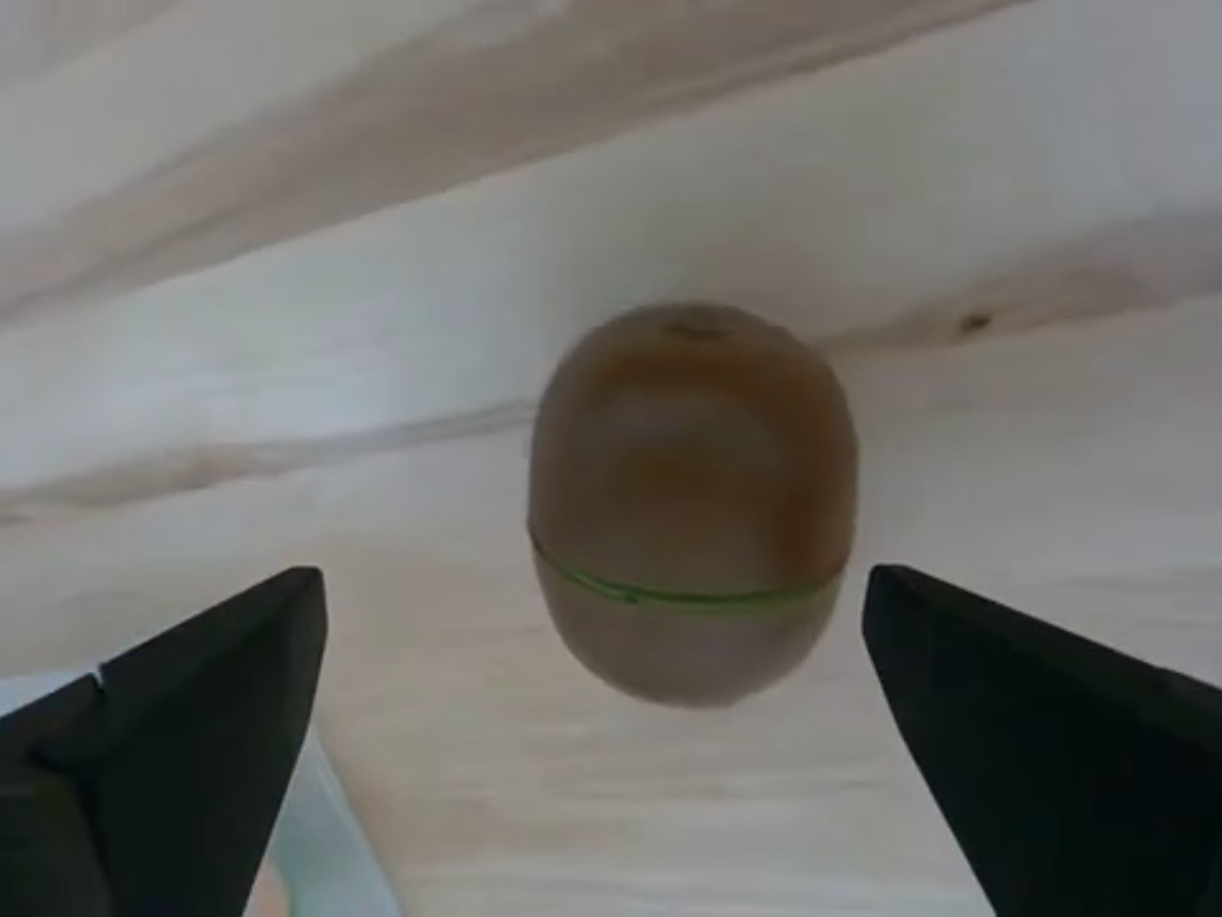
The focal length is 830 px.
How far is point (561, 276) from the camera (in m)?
0.157
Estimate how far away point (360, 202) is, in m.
0.165
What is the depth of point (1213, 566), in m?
0.137
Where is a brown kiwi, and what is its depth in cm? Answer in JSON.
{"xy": [693, 431], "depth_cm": 11.7}
